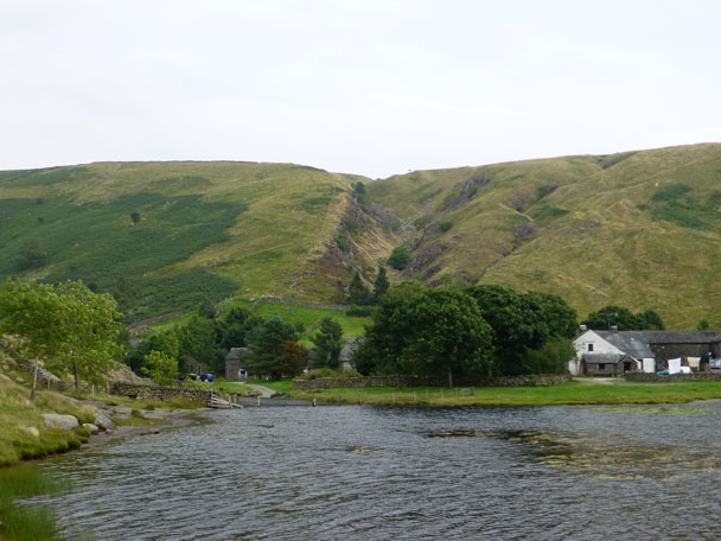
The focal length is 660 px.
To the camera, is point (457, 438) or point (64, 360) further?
point (64, 360)

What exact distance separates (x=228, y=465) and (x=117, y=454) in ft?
30.9

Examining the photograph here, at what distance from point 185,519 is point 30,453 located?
65.3 ft

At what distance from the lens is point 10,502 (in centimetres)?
2800

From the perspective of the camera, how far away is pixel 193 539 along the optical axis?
24.3 metres

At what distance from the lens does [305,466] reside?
4015 cm

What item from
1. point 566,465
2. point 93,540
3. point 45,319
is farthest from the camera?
point 45,319

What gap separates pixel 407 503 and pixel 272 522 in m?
6.59

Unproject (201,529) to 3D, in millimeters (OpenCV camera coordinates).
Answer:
(-6208, 10143, 25668)

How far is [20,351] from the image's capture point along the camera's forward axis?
7153 centimetres

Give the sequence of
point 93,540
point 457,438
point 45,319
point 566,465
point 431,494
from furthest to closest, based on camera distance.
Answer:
1. point 45,319
2. point 457,438
3. point 566,465
4. point 431,494
5. point 93,540

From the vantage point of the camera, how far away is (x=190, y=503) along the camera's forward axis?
3019 centimetres

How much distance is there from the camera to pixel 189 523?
87.1ft

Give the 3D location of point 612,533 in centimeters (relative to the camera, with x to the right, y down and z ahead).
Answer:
(959, 1002, 2411)

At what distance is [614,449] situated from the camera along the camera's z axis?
4405cm

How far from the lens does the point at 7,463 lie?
3833 cm

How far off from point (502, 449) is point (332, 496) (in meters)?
18.1

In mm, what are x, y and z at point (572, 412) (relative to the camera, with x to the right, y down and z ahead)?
(23879, 16023, 72243)

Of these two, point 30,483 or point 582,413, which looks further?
point 582,413

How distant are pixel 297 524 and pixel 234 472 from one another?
13.3 m

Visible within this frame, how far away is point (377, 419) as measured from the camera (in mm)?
70988

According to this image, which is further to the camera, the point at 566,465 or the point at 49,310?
the point at 49,310

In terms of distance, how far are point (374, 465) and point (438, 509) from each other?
12.0 m
